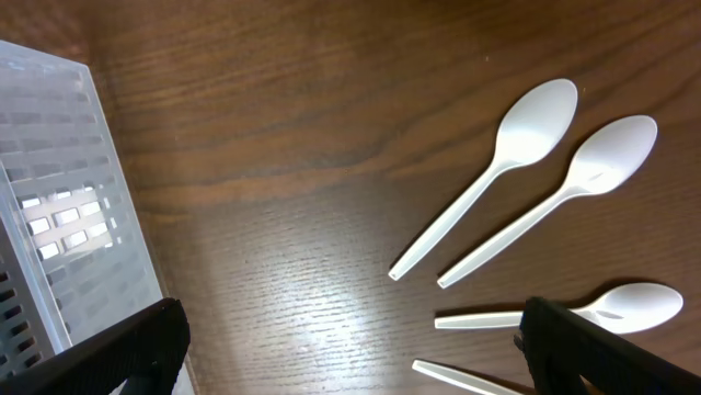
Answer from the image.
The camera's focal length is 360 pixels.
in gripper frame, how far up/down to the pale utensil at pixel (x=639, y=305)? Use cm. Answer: down: 9.6 cm
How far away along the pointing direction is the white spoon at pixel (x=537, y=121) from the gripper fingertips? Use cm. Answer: 14.7 cm
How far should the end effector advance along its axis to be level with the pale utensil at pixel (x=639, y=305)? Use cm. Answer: 11.7 cm
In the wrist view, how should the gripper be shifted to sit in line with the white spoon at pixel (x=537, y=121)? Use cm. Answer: right: 11.6 cm, up: 2.3 cm
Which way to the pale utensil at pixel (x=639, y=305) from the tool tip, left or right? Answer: right
